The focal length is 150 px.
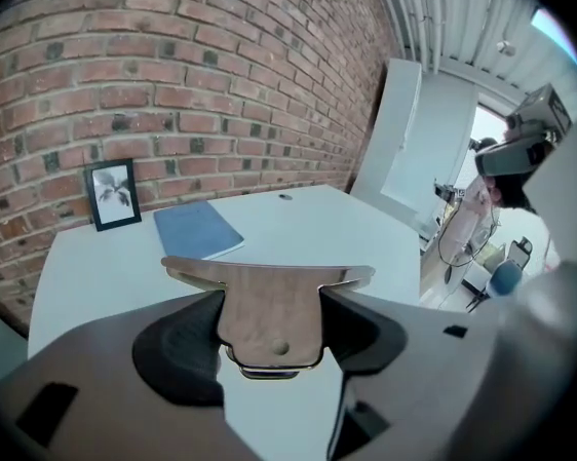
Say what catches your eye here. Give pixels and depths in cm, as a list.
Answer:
- white table (357, 232): 50.2 cm

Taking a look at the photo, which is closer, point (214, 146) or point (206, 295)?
point (206, 295)

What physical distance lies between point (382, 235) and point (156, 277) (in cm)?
65.0

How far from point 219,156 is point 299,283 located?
44.3 centimetres

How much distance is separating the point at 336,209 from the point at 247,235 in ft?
1.348

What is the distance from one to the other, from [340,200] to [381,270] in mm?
461

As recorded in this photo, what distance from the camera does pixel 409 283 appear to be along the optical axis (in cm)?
34.2

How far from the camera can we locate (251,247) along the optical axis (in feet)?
1.047

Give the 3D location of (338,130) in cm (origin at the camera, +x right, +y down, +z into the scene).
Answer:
(30.5, -58.4, 80.0)

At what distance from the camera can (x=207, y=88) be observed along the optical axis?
26.2 cm

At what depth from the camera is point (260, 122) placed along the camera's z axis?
0.430m

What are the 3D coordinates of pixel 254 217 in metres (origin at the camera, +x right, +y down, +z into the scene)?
(-0.097, -0.037, 0.426)

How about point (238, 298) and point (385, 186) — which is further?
point (385, 186)

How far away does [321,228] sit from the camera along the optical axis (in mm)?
464

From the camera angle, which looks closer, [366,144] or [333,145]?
[333,145]

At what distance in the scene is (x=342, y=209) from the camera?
2.109ft

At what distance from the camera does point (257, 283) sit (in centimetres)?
8.9

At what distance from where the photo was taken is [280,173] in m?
0.637
